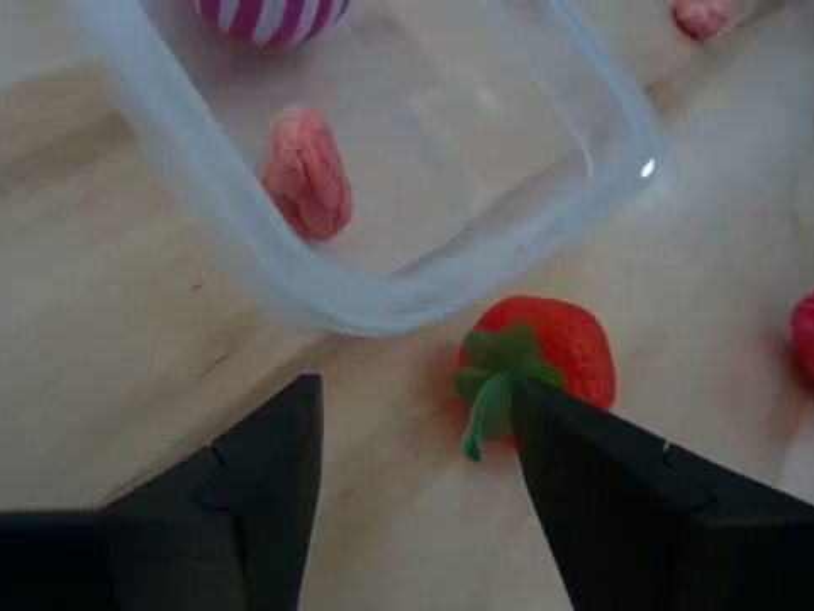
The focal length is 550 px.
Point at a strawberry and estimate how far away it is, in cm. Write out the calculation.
Position in the image: (536, 338)
Edges: (458, 393), (604, 334)
Size in the image = √((604 - 458)² + (393 - 334)²) = 157 px
Physical size ≈ 3.7 cm
Distance from the camera = focal length · physical size / size in the image = 550 · 3.7 / 157 = 13.0 cm
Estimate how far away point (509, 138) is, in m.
0.204
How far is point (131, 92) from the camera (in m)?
0.143
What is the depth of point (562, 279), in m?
0.186
